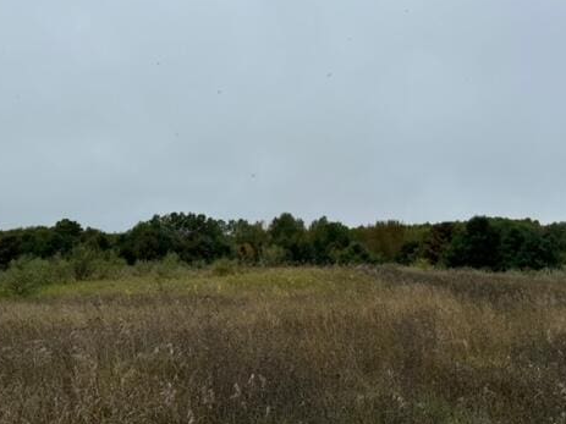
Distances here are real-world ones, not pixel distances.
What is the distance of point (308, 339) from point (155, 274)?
17.5 m

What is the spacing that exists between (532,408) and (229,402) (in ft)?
7.44

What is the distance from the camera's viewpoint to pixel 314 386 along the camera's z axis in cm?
453

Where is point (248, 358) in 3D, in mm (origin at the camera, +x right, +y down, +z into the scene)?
(-309, 1331, 5150)

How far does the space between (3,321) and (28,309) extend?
91.4 inches

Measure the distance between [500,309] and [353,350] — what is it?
388 cm

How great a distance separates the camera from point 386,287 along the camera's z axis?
13.8 m

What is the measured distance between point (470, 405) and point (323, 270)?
629 inches

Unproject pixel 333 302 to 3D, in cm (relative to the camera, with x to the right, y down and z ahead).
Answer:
(92, 166, 1038)

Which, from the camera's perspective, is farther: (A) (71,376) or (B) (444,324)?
(B) (444,324)

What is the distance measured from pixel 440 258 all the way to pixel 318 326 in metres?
50.7

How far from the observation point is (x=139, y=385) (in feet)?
13.8

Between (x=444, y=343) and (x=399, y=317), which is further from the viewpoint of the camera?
(x=399, y=317)

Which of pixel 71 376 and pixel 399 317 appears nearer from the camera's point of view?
pixel 71 376

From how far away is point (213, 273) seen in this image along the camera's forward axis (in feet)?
76.4

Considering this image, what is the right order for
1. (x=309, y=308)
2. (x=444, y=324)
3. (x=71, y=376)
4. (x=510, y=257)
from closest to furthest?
(x=71, y=376), (x=444, y=324), (x=309, y=308), (x=510, y=257)

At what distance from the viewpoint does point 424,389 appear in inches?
186

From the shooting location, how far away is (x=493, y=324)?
7.35 metres

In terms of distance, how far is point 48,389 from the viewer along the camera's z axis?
164 inches

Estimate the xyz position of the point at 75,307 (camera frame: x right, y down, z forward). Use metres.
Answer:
(-3.76, 1.73, 10.40)

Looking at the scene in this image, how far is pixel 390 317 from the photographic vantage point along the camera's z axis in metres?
8.02

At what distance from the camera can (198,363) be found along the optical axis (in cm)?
494

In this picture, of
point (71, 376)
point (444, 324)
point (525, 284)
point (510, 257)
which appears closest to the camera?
point (71, 376)
